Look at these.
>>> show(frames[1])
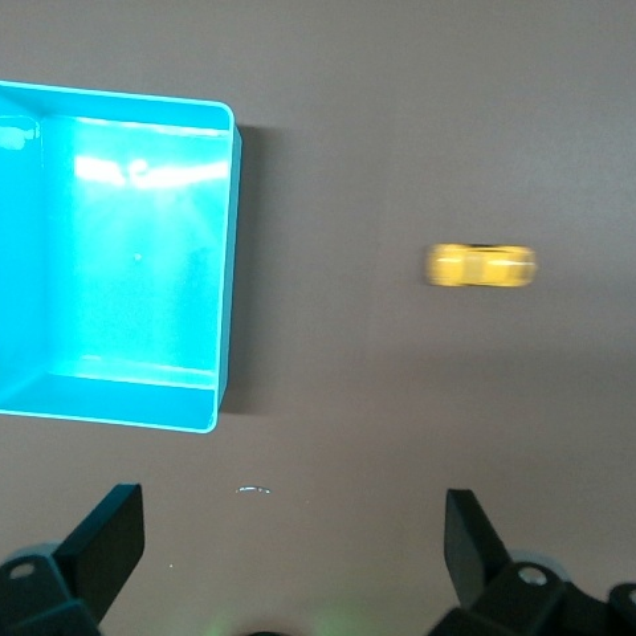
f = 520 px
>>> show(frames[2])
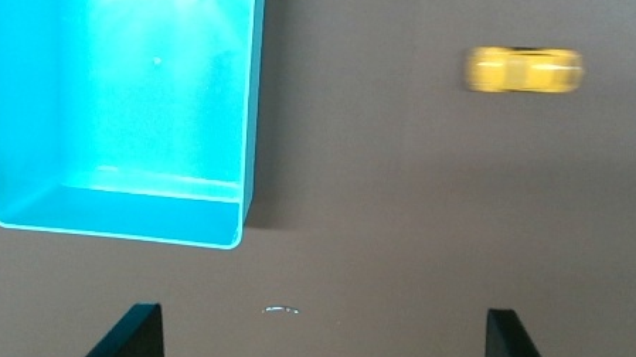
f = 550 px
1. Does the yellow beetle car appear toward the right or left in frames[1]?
right
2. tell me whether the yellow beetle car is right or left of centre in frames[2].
right
